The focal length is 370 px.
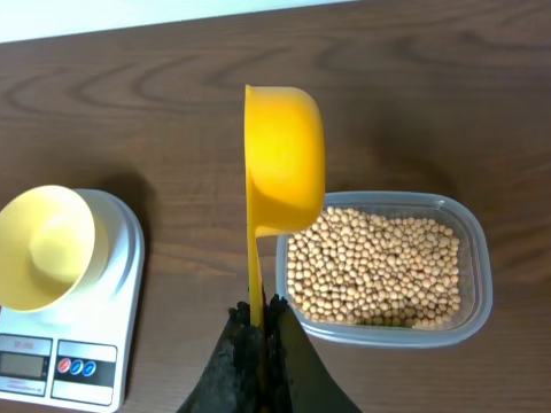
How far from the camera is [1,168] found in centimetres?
46.9

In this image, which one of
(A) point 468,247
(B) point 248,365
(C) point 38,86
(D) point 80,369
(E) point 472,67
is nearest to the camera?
(B) point 248,365

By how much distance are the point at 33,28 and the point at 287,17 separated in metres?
0.369

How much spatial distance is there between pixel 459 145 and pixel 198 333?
33.2cm

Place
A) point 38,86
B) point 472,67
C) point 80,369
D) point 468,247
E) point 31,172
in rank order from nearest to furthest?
point 468,247
point 80,369
point 472,67
point 31,172
point 38,86

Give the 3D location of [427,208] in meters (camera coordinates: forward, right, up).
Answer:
(0.315, 0.125, -0.001)

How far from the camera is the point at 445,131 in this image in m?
0.407

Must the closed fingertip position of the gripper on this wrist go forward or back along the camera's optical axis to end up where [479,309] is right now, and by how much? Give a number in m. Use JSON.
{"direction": "forward", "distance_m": 0.184}

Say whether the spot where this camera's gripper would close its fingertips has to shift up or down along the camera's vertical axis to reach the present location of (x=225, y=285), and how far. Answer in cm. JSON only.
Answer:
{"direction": "down", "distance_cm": 4.6}

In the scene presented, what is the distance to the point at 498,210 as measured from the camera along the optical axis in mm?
373

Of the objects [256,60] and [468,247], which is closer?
[468,247]

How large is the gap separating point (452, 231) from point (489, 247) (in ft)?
0.239

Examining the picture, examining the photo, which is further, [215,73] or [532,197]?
[215,73]

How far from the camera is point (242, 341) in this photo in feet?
0.263

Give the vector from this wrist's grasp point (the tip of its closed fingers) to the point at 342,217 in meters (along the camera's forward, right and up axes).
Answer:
(0.229, 0.063, 0.025)

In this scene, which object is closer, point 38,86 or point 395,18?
point 395,18

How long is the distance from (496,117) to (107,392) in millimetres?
482

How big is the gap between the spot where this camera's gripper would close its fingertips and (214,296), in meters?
0.294

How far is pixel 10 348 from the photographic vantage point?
1.202ft

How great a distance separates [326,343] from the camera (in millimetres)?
352

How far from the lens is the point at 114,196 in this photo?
0.405m

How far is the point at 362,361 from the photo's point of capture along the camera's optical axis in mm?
343

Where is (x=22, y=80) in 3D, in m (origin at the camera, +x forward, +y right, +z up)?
(0.514, -0.369, 0.183)

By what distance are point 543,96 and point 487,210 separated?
14.6 centimetres

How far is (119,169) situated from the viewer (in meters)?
0.443

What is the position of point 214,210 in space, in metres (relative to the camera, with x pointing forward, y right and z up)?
(0.409, -0.068, -0.004)
